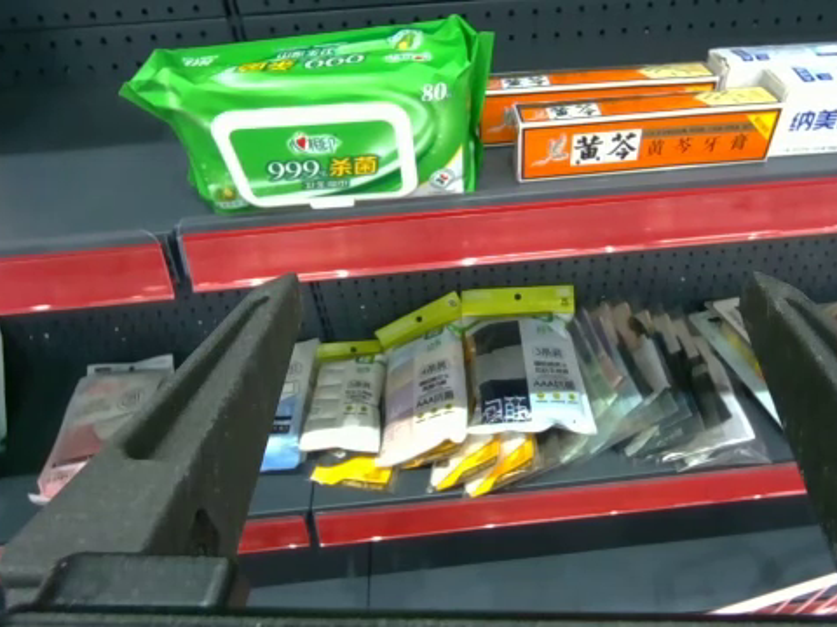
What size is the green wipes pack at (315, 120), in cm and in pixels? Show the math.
Physical size ≈ 18.5 cm
Edges: (178, 137), (481, 101)
Size in pixels = √((481 − 178)² + (137 − 101)²) = 305 px
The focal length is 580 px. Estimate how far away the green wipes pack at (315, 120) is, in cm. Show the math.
Distance from the camera = focal length × physical size / size in pixels = 580 × 18.5 / 305 = 35.2 cm
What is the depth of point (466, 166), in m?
0.389
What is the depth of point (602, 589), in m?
0.963
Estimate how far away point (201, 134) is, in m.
0.345
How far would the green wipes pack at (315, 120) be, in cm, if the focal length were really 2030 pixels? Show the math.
Distance from the camera = focal length × physical size / size in pixels = 2030 × 18.5 / 305 = 123.1 cm
